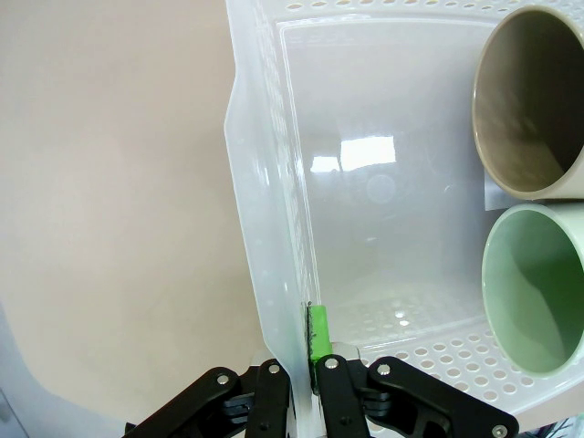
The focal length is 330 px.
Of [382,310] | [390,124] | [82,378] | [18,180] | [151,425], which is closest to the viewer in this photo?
[151,425]

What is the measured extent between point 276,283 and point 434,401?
5.9cm

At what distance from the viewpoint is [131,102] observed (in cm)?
21.6

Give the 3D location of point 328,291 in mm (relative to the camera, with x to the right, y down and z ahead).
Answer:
(25, 46, 223)

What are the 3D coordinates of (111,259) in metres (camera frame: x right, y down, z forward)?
(-0.152, 0.030, 0.251)

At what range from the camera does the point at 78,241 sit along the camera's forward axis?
25.5cm

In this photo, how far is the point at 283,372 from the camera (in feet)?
0.317

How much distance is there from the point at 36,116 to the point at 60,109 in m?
0.041

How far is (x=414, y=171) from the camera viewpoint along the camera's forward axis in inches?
7.72

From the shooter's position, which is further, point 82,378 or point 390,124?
point 82,378

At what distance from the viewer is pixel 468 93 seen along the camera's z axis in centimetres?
18.0

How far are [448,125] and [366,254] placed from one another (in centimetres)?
10.0

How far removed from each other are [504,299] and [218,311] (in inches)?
7.79

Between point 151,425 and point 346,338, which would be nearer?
point 151,425

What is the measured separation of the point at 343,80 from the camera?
0.187m

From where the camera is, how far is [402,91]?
0.602 feet

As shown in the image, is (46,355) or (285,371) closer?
(285,371)

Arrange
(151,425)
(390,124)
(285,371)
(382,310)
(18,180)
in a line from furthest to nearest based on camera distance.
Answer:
(18,180), (382,310), (390,124), (285,371), (151,425)

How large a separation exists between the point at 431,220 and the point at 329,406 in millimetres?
160

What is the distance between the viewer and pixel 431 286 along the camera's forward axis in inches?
8.55

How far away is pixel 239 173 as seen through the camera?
0.294ft

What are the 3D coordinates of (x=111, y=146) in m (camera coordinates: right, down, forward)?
(-0.140, -0.060, 0.227)

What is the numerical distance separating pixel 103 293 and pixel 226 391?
0.755 ft
